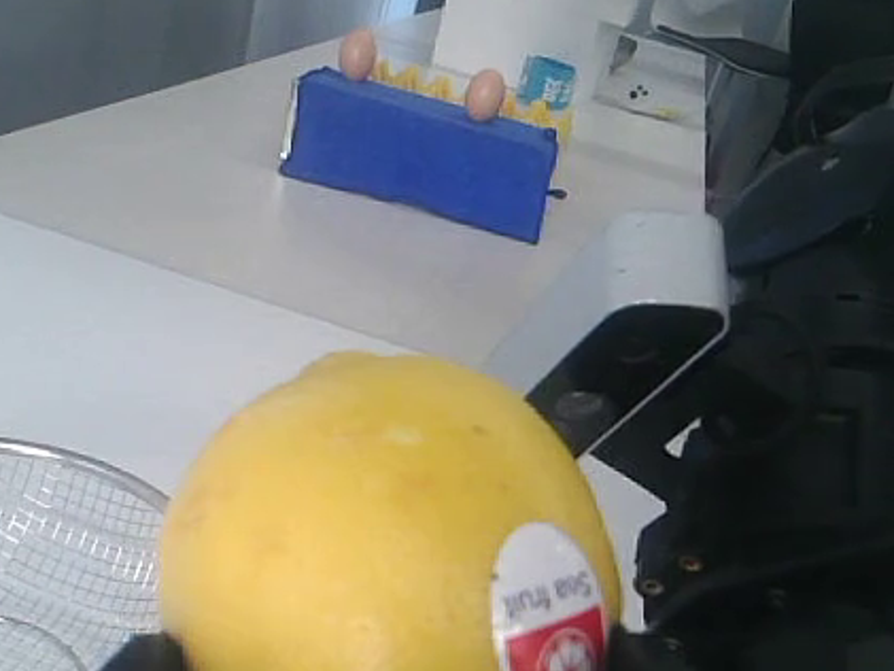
The breadth of the blue box is about 11.4 cm.
Looking through the camera, the lemon is about 10.2 cm away.
Tip to tip, the blue box measures about 28.0 cm.
